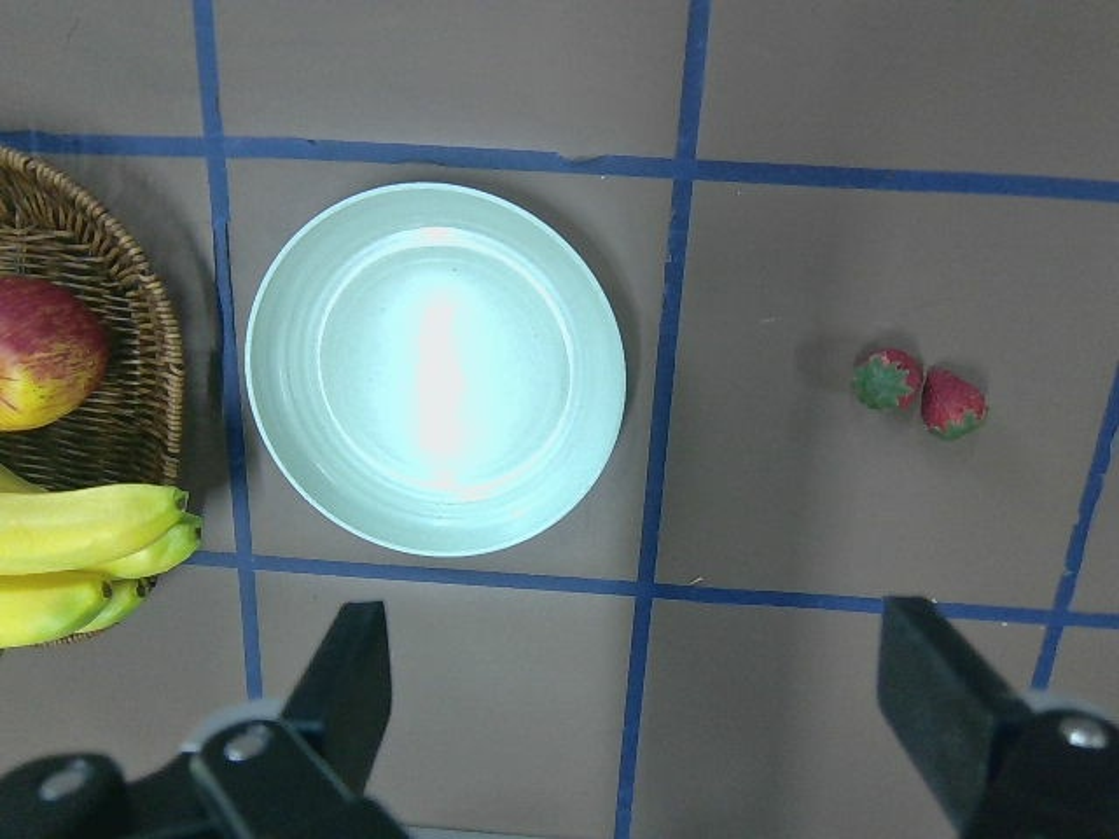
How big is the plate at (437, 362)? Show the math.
True size: about 19.4 cm
Edge pixels: (247, 369), (623, 369)
Size in pixels = 623 - 247 = 376 px
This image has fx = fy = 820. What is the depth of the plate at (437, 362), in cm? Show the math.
Depth = focal length * true size / size in pixels = 820 * 19.4 / 376 = 42.3 cm
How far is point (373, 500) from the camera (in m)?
0.451
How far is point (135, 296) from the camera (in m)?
0.421
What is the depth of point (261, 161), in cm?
41.5
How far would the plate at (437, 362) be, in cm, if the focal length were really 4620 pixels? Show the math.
Depth = focal length * true size / size in pixels = 4620 * 19.4 / 376 = 238.4 cm
